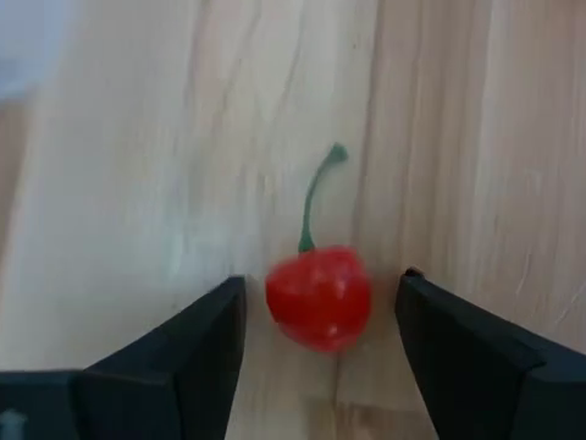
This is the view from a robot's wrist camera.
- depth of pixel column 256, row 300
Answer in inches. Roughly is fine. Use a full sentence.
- The estimated depth of pixel column 256, row 300 from the camera is 4 in.
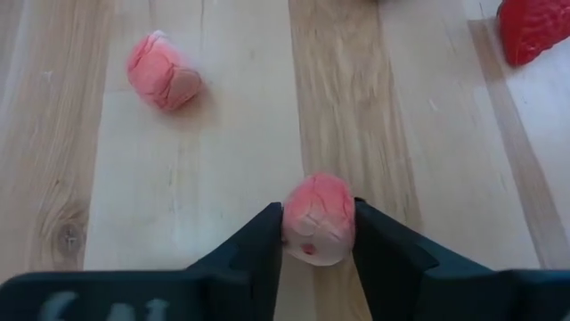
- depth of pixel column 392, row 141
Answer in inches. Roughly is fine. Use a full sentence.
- The estimated depth of pixel column 392, row 141 from the camera is 5 in.
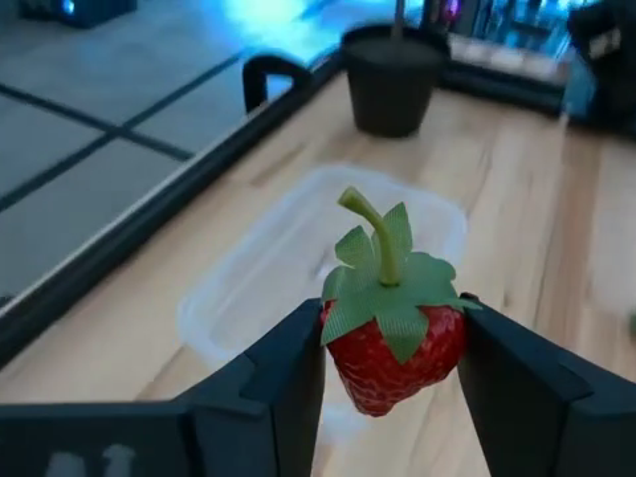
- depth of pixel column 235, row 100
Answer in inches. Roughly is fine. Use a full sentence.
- The estimated depth of pixel column 235, row 100 from the camera is 93 in.
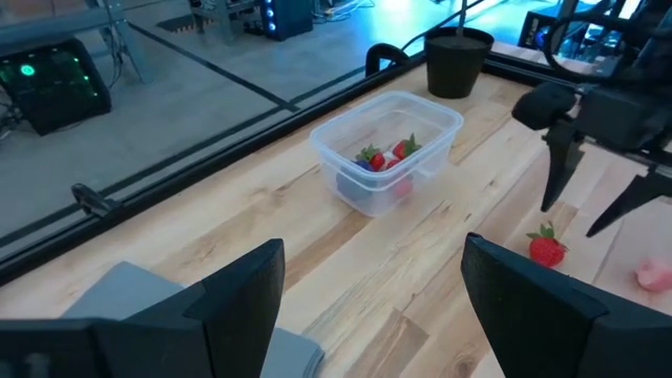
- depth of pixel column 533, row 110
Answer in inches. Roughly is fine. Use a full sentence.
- The estimated depth of pixel column 533, row 110 from the camera is 13 in.
